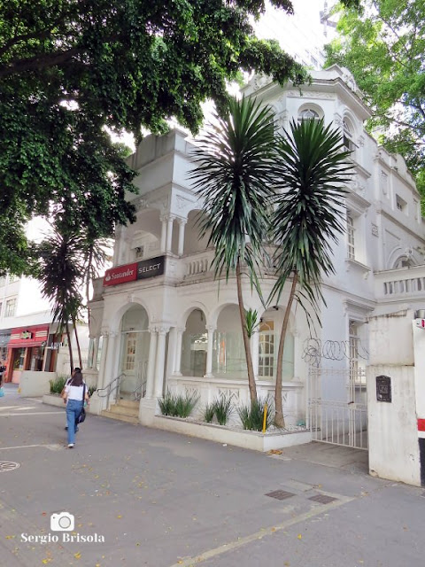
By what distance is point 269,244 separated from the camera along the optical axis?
1073 centimetres

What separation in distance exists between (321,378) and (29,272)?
10.7 m

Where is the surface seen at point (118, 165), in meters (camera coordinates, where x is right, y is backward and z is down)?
(-2.83, -11.96, -3.55)

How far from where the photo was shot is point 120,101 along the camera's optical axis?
29.5 feet

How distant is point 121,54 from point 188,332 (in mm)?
8886

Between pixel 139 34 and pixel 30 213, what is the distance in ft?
20.2

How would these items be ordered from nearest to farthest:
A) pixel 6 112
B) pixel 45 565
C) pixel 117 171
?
pixel 45 565 < pixel 6 112 < pixel 117 171

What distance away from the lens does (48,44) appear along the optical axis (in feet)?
31.2

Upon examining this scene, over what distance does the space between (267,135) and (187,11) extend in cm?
325

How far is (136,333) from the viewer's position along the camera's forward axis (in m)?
16.0

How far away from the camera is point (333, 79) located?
13.5 m

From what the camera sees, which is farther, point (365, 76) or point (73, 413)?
point (365, 76)

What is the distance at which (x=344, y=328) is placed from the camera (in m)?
12.2

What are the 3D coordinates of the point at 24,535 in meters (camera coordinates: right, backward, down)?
(-1.95, -4.13, 2.61)

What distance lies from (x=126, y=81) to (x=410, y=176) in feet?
47.4

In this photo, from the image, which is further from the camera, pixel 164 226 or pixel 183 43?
pixel 164 226

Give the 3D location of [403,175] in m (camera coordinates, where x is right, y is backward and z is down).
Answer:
(8.53, -17.81, -4.81)

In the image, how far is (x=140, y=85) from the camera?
9430mm

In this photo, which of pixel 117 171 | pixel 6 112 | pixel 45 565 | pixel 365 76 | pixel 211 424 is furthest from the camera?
pixel 365 76

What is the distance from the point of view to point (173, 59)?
8.83 meters

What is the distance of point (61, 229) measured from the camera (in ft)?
36.0

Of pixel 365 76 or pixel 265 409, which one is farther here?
pixel 365 76

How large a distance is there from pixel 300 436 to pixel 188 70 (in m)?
9.10
